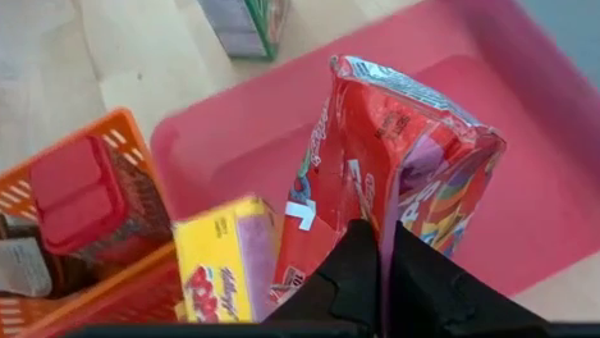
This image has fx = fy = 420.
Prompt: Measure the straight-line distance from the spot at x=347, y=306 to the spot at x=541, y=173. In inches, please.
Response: 10.4 in

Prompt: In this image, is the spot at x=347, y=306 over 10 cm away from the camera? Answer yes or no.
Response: No

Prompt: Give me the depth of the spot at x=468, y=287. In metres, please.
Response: 0.067 m

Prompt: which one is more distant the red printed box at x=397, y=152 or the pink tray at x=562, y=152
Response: The pink tray

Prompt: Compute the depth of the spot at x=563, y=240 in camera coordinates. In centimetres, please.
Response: 25.2 cm

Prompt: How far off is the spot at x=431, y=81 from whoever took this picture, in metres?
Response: 0.313 m

